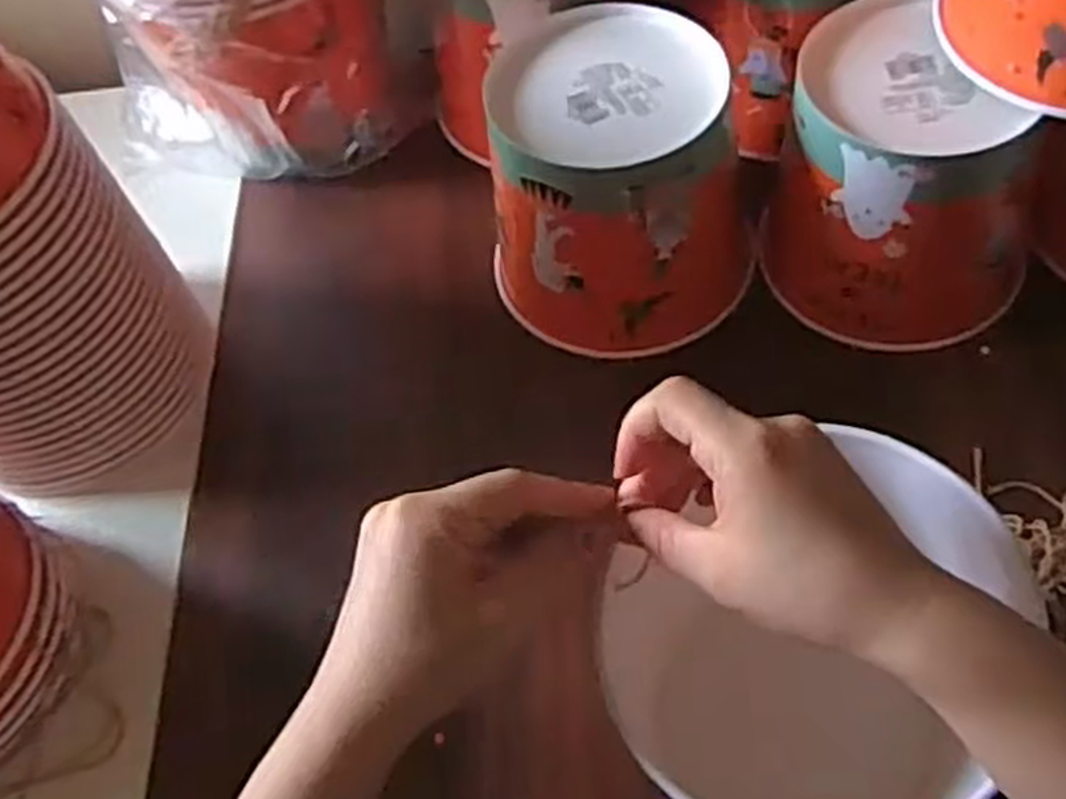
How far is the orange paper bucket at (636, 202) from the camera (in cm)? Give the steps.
Endpoints: (618, 2), (618, 361)
True span: about 20.6 cm
Apparent span = 361 - 2 = 359 px
Focal length: about 1020 px
Depth = focal length * true span / apparent span = 1020 * 20.6 / 359 = 58.5 cm
